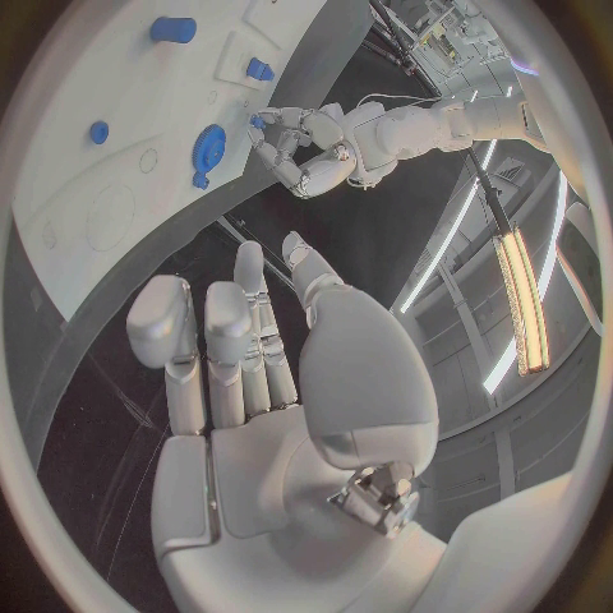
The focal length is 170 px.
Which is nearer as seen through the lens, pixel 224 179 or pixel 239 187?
pixel 224 179

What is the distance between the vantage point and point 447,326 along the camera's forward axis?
81.00 inches

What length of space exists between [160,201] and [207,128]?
0.101 metres

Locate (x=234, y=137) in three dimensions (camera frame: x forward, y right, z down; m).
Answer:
(0.236, -0.116, -0.238)

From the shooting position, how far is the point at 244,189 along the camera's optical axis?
1.442ft

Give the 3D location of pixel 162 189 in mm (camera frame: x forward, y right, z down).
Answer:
(163, -179, -121)

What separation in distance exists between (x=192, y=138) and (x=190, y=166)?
3.8cm

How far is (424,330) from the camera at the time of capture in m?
2.467

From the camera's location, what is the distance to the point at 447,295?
7.115ft

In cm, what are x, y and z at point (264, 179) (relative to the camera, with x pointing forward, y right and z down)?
(54.4, -12.5, -35.9)

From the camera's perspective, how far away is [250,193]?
49.9 cm

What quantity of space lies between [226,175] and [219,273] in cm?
50.7

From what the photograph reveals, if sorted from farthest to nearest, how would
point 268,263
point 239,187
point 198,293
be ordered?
point 268,263
point 198,293
point 239,187

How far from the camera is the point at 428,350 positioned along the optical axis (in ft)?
7.492

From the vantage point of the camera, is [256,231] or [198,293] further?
[256,231]

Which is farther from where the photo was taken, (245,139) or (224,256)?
(224,256)

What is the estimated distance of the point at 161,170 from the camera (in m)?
0.142

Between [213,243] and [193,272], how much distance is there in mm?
155

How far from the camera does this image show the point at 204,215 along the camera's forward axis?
1.052 ft

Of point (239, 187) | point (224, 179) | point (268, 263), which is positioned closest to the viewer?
point (224, 179)

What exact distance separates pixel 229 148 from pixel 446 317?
10.041ft

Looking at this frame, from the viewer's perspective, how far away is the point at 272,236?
1.001 meters

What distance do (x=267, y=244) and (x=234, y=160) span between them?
0.704 metres
